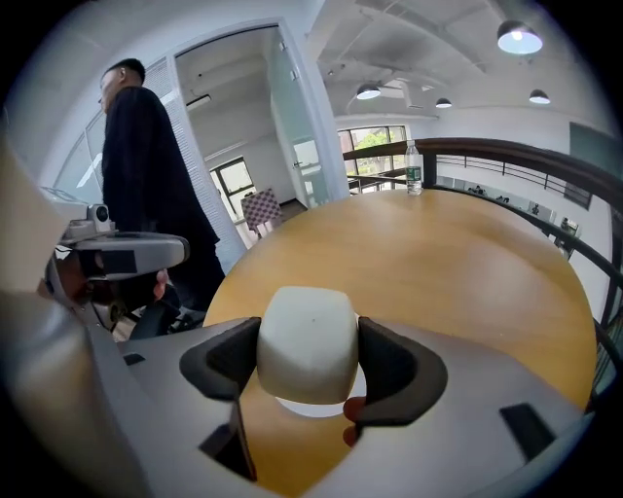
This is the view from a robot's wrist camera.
What's the camera's distance to pixel column 251, row 128? Reply in plain English.
Answer:
Pixel column 251, row 128 has a depth from the camera of 291 centimetres.
Next: pixel column 356, row 121 or pixel column 228, row 245, which is closer to the camera? Reply in plain English.
Answer:
Pixel column 356, row 121 and pixel column 228, row 245 differ in depth, and the closer of them is pixel column 228, row 245.
Tell me how far it is between pixel column 286, row 232 and the white rounded block located at column 307, row 342. Reply in plain English.
Answer:
The Euclidean distance from pixel column 286, row 232 to the white rounded block located at column 307, row 342 measures 51 centimetres.
Of pixel column 235, row 227 and the white rounded block located at column 307, row 342, which is a longer way from the camera? Reply in plain English.
Answer:
When pixel column 235, row 227 and the white rounded block located at column 307, row 342 are compared by camera distance, the farther is pixel column 235, row 227.
what is the distance from camera to pixel column 376, row 121 minus the distance to pixel column 202, row 129
Reply in plain English.
Answer:
Pixel column 376, row 121 sits deeper in the scene than pixel column 202, row 129, by 112 centimetres.
